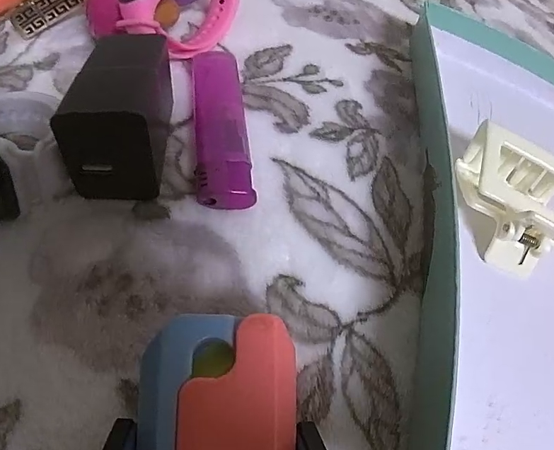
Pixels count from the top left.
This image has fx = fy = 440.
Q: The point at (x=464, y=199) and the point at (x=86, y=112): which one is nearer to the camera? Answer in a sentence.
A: The point at (x=86, y=112) is nearer the lens.
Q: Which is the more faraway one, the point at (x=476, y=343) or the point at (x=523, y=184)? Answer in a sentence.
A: That would be the point at (x=523, y=184).
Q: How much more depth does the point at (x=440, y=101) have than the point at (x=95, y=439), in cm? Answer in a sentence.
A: That's about 5.3 cm.
